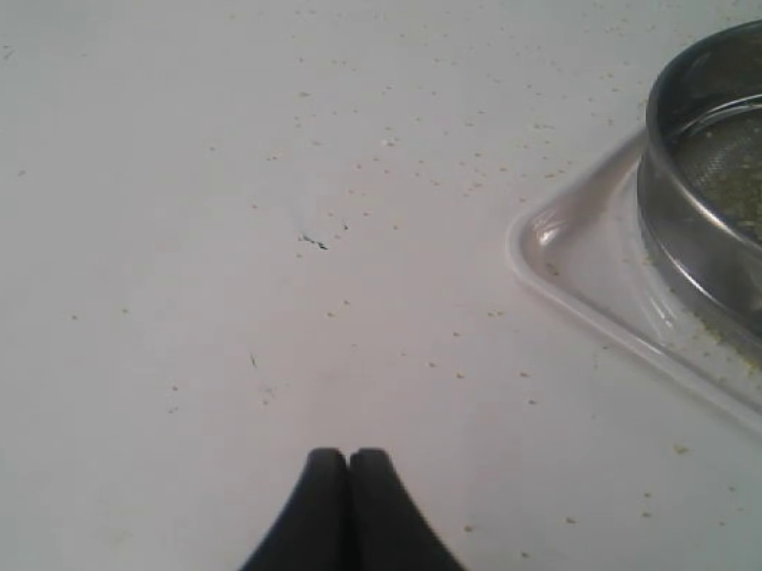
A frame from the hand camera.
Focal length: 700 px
Query: the sieve relative to the jaws, all three axes please
In centimeters, please.
Result: Right by 17.5 cm, then up by 2.2 cm, then forward by 23.3 cm.
Query: What is the lateral distance, with direction, from the gripper tips to the tray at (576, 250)? In centimeters, please.
Result: Right by 10.2 cm.
Query: Can you tell how far the tray is from the camera? In centimeters, please.
Result: 30.7 cm.
